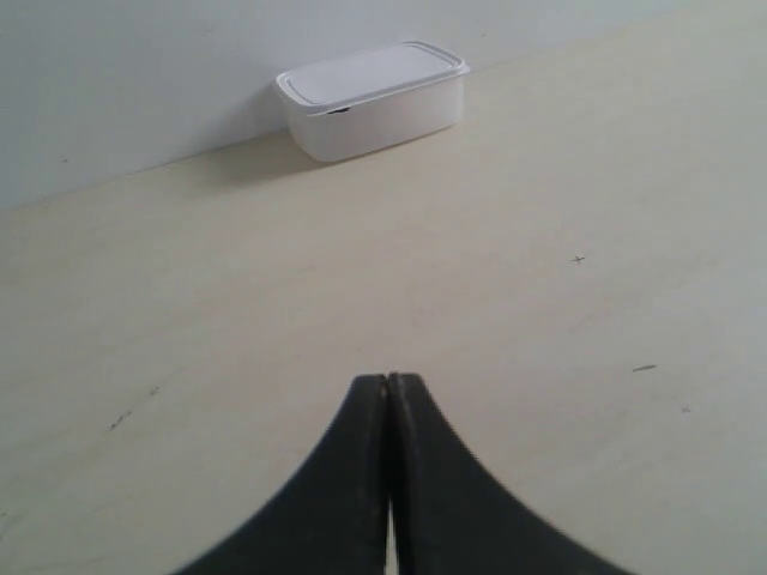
What length does the white container have? Use millimetres. Return JSON. Answer: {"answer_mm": 188}
